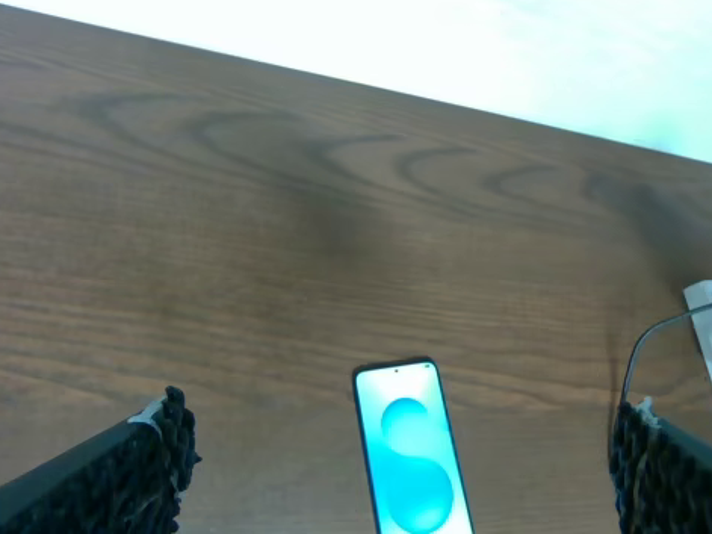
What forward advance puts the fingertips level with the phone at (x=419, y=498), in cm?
19.0 cm
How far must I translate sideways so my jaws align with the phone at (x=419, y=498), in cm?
1.0 cm to the right
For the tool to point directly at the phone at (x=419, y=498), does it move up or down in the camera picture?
down
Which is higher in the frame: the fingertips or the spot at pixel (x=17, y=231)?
the spot at pixel (x=17, y=231)
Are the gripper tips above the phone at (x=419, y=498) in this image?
yes
